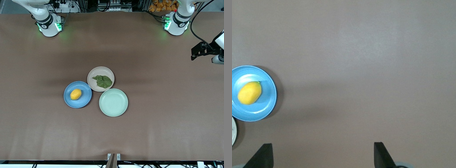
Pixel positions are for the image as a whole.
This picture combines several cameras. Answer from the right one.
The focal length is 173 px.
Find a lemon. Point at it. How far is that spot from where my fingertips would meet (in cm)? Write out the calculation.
Where the fingertips would meet: pixel (323, 145), depth ≈ 16.4 cm
Lemon: pixel (250, 92), depth ≈ 54.2 cm
Forward = object depth - fingertip depth = 54.2 - 16.4 = 37.8 cm
Right of the fingertips ≈ -25.8 cm
Down from the fingertips ≈ -2.8 cm
Total distance = √(forward² + right² + down²) = √(37.8² + (-25.8)² + (-2.8)²) = 45.9 cm
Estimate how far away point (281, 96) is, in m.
0.602
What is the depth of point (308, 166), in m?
0.620
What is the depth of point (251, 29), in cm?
58.6
